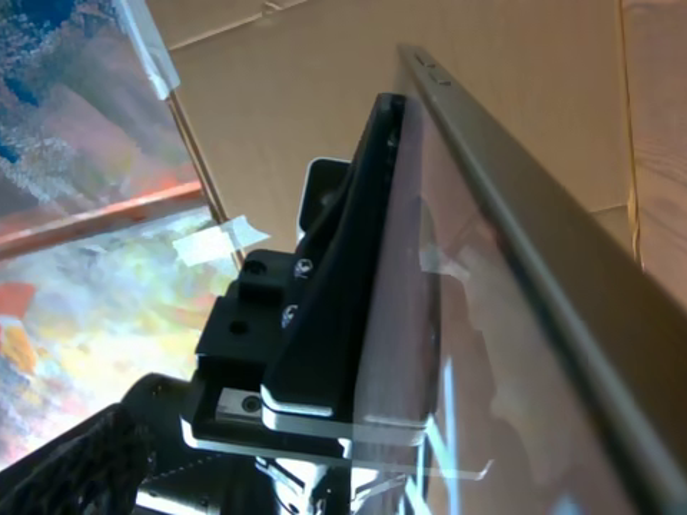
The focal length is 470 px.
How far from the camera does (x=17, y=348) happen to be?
880 millimetres

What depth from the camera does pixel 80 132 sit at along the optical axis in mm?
700

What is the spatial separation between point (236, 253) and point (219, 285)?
0.072m

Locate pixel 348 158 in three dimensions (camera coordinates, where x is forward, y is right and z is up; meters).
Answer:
(0.665, 0.008, 0.143)

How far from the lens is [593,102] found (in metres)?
0.603

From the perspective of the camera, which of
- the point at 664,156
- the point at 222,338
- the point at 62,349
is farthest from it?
the point at 62,349

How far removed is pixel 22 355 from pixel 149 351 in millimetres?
259

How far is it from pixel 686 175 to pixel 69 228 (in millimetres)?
868

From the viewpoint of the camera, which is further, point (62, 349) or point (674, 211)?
point (62, 349)

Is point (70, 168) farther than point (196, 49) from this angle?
Yes

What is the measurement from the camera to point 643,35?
20.13 inches

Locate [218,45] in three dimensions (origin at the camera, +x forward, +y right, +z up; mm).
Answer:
(625, -168, 286)

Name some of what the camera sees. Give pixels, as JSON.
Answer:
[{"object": "phone", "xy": [517, 329]}]

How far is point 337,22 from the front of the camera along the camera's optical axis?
600 mm

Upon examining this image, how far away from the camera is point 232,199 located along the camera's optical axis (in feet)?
2.332

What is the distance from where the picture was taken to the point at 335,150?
66.4 centimetres

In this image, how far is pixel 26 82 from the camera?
26.66 inches

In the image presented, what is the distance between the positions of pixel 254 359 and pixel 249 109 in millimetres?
572
